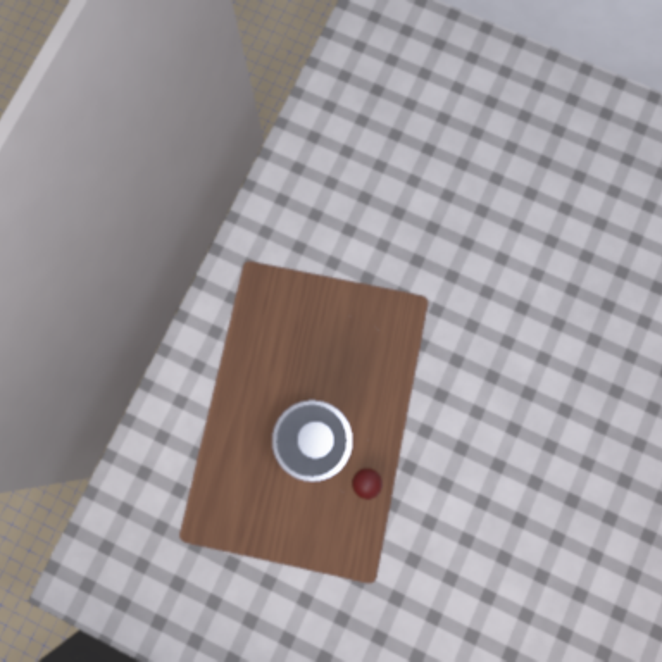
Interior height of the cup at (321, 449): 13.5 centimetres
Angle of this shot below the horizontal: 81 deg
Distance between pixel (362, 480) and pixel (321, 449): 7.4 centimetres
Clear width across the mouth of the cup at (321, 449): 8.0 centimetres
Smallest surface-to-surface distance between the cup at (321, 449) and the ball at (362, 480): 3.7 centimetres
